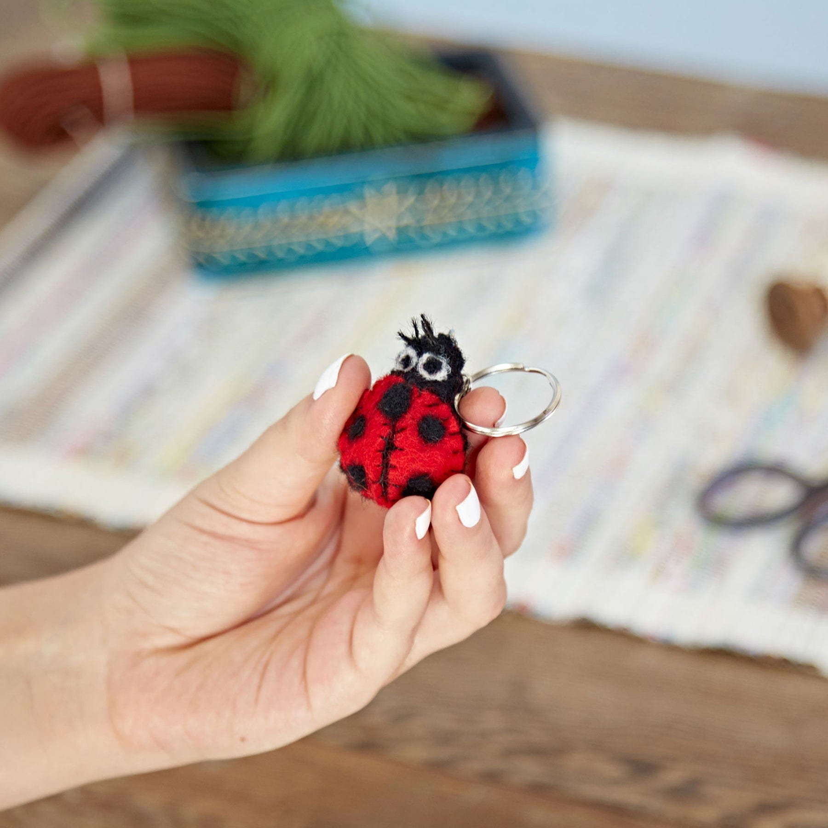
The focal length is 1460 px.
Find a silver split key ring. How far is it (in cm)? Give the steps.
Pixel: (519, 425)
Opposite edges: (455, 407), (560, 393)
Apparent size = √((560 - 455)² + (407 - 393)²) = 106 px
Actual size ≈ 2.7 cm
Depth = focal length × actual size / apparent size = 1460 × 2.7 / 106 = 37.2 cm
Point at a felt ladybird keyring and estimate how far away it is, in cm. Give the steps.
Pixel: (408, 422)
Opposite edges: (376, 502), (443, 335)
Apparent size = √((443 - 376)² + (502 - 335)²) = 180 px
Actual size ≈ 4.4 cm
Depth = focal length × actual size / apparent size = 1460 × 4.4 / 180 = 35.7 cm
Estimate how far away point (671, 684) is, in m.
0.43
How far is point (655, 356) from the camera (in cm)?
54.7
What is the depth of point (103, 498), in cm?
49.9
